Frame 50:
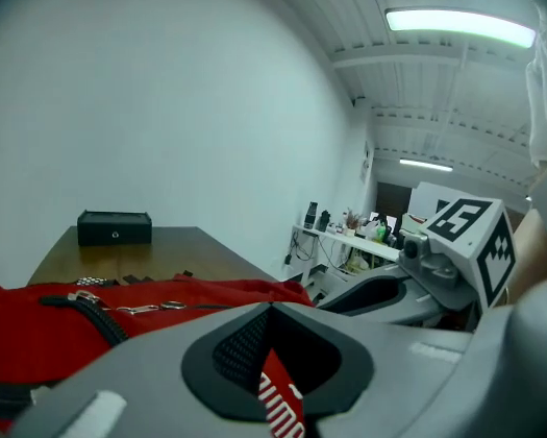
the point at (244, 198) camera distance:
1.00 metres
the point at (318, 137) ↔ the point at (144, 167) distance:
1.54 metres
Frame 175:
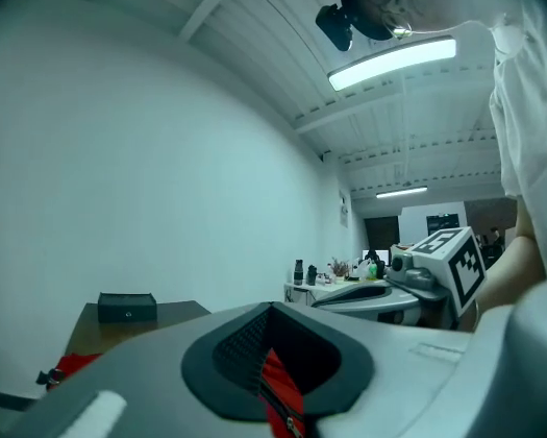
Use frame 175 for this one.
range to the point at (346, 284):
1.59 metres
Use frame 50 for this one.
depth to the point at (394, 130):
2.66 metres
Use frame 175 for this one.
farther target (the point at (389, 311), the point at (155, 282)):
The point at (155, 282)
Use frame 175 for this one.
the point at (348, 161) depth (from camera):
3.09 metres
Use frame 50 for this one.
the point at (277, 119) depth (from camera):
1.05 metres
